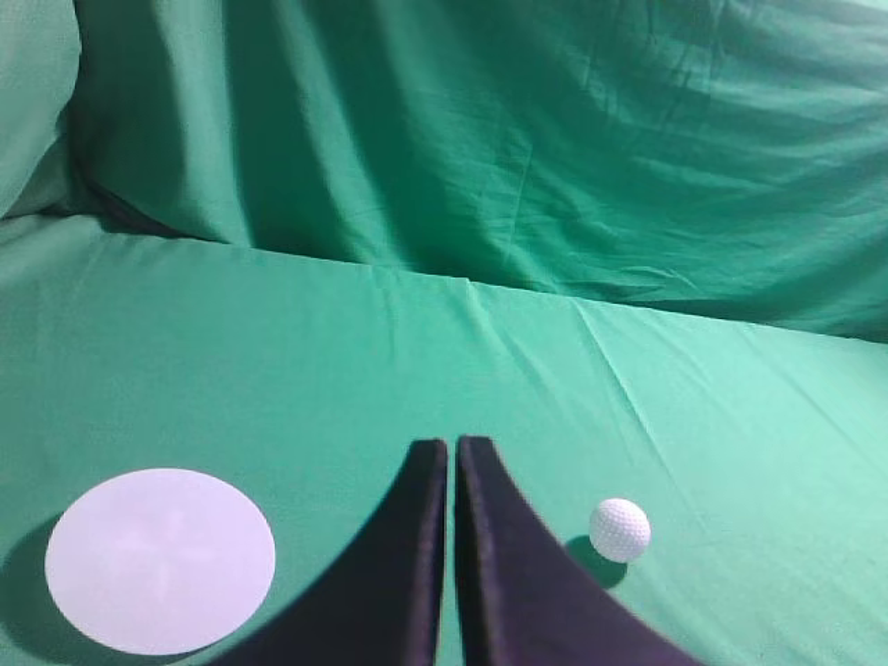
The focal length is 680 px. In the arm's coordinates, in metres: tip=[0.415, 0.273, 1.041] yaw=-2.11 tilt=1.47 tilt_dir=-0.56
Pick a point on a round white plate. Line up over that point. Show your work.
Round white plate: pixel (161, 555)
Spot straight below the gripper: below the picture
Offset right in the picture: about -0.105 m
Offset up in the picture: about 0.179 m
Picture right, in the arm's axes = (cos(yaw), sin(yaw)) = (cos(-2.11), sin(-2.11)) = (-0.513, -0.858)
Picture up, in the arm's axes = (-sin(yaw), cos(yaw)) = (0.858, -0.513)
Move = offset right * picture right + offset up * picture up = -0.105 * (-0.513, -0.858) + 0.179 * (0.858, -0.513) = (0.207, -0.002) m
Goal = tip + move = (0.415, 0.273) + (0.207, -0.002) = (0.622, 0.271) m
Length of the move = sqrt(0.207^2 + (-0.002)^2) = 0.207 m
Lined up already (within 0.02 m)? 0.207 >= 0.02, so no
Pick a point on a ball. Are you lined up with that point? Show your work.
Ball: pixel (618, 526)
Spot straight below the gripper: below the picture
Offset right in the picture: about 0.157 m
Offset up in the picture: about 0.230 m
Picture right, in the arm's axes = (cos(yaw), sin(yaw)) = (cos(-2.11), sin(-2.11)) = (-0.513, -0.858)
Picture up, in the arm's axes = (-sin(yaw), cos(yaw)) = (0.858, -0.513)
Move = offset right * picture right + offset up * picture up = 0.157 * (-0.513, -0.858) + 0.230 * (0.858, -0.513) = (0.117, -0.253) m
Goal = tip + move = (0.415, 0.273) + (0.117, -0.253) = (0.532, 0.020) m
Length of the move = sqrt(0.117^2 + (-0.253)^2) = 0.279 m
Lined up (within 0.02 m)? 0.279 >= 0.02, so no
